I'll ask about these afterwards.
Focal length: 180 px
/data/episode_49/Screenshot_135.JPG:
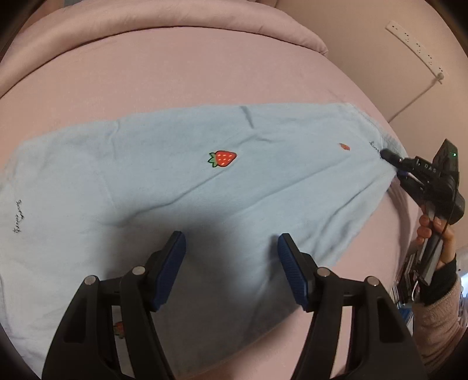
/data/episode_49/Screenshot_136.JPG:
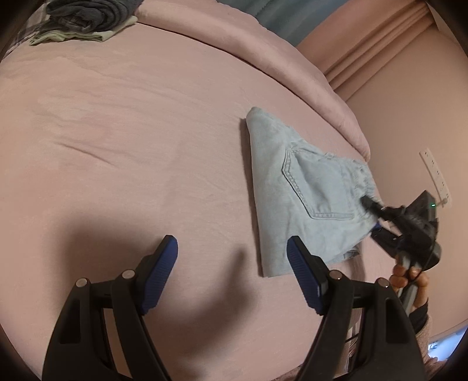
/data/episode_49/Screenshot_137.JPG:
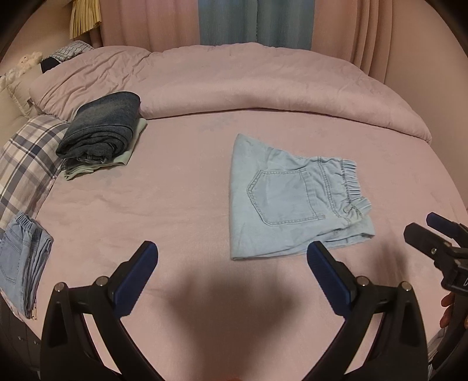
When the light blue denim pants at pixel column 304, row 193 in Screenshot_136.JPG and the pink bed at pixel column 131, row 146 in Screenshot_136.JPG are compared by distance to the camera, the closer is the pink bed.
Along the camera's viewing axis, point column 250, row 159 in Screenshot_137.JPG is 28.1 centimetres out.
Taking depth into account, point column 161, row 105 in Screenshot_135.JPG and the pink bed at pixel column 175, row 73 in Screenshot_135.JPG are 6.7 centimetres apart.
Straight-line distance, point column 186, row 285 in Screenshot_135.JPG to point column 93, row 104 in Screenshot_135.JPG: 18.4 centimetres.
